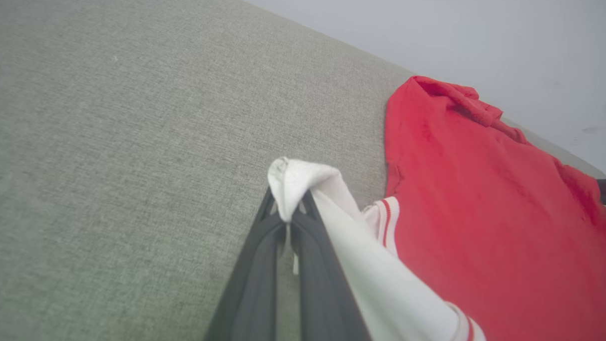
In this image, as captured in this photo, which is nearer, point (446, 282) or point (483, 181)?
point (446, 282)

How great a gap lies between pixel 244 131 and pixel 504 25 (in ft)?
2.015

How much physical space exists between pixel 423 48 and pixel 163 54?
54.2cm

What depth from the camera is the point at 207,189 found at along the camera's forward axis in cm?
14.5

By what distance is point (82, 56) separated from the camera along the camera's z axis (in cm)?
17.4

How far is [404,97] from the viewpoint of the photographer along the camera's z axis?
271 millimetres

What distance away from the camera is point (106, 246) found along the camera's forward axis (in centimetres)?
11.3

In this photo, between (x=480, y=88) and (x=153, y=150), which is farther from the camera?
(x=480, y=88)

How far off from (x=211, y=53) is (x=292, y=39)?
5.09 inches

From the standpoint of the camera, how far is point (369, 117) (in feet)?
0.820

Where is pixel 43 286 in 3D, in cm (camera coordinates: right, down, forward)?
(-11.2, 5.0, 9.8)

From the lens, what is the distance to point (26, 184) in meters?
0.115

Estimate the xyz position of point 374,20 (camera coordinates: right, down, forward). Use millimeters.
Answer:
(152, -318, 510)

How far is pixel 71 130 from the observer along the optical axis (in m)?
0.138

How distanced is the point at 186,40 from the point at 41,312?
228mm

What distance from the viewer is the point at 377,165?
0.692ft

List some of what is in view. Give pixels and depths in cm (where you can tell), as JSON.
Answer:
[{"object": "garment", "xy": [477, 217], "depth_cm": 20.9}, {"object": "white sleeve", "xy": [328, 192]}, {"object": "grey cushion", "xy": [104, 168], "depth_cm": 13.2}]

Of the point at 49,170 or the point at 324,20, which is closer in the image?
the point at 49,170
